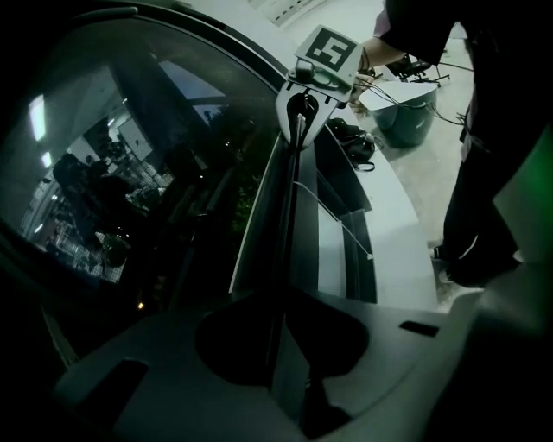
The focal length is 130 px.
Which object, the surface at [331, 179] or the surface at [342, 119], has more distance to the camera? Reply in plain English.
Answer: The surface at [342, 119] is more distant.
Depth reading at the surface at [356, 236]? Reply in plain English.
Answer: I'd estimate 26.2 in.
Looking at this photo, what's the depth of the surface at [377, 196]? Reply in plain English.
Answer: Its depth is about 27.4 in.
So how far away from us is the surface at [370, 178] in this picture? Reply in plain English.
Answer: It's roughly 30.0 in from the lens.
